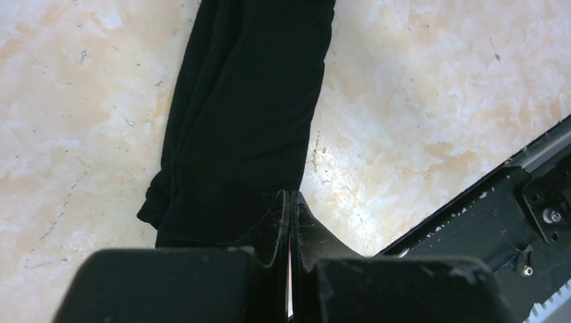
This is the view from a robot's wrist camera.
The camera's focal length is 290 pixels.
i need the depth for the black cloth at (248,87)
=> Roughly 0.204 meters.
